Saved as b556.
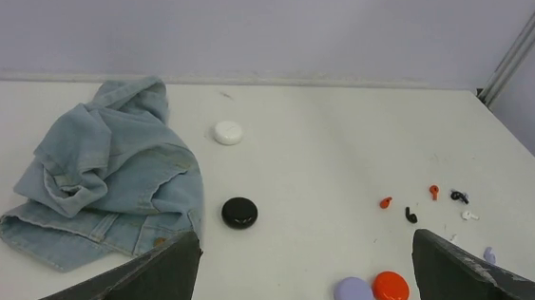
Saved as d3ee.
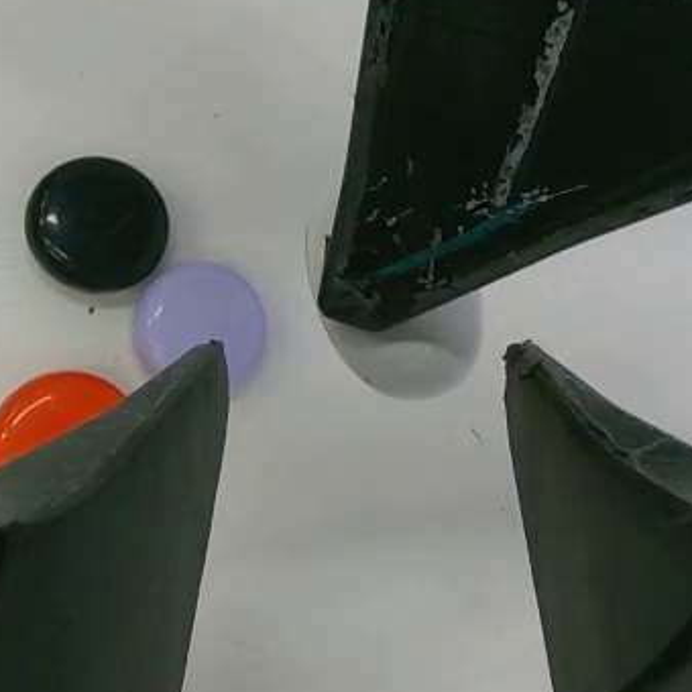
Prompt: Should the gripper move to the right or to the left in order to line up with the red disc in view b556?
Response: right

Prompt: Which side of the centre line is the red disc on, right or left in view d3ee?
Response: left

